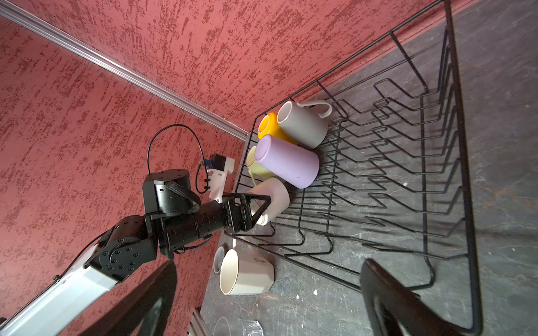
<question>Which is positioned closer to the gripper's fingertips, the yellow mug seen at (269,127) or the white mug seen at (303,125)?
a. the yellow mug b. the white mug</question>
<answer>b</answer>
<question>Tell me: left or right, which way does the lilac tumbler have to move in this photo to be in line with the gripper?
a. right b. left</question>
<answer>b</answer>
